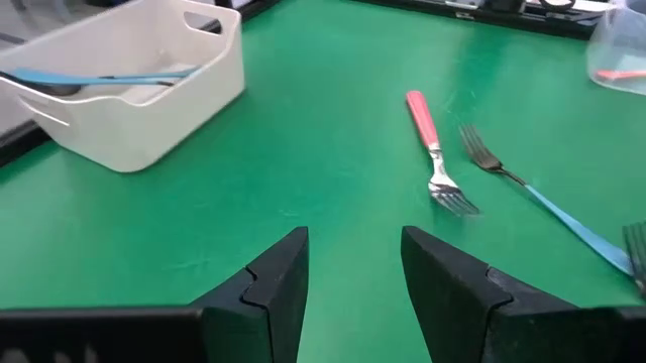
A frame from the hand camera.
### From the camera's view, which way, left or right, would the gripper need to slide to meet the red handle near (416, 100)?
right

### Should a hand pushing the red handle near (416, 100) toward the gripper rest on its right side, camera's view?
yes

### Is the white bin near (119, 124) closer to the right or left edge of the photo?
left

